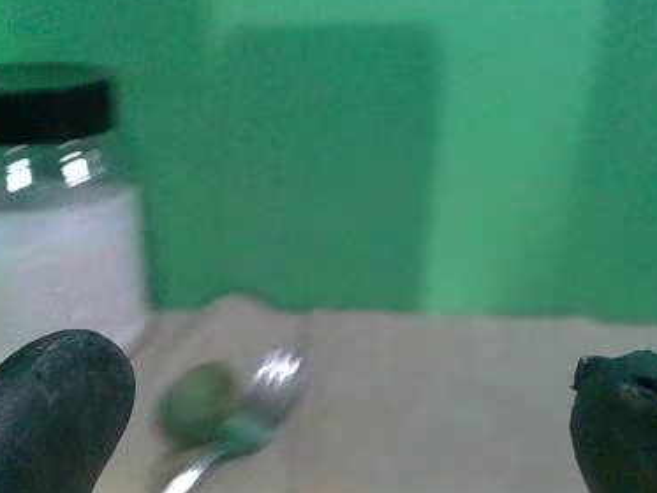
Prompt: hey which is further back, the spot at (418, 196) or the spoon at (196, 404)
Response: spot at (418, 196)

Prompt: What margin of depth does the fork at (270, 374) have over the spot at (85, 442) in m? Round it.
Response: 0.30

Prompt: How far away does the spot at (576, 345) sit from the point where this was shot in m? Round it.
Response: 0.44

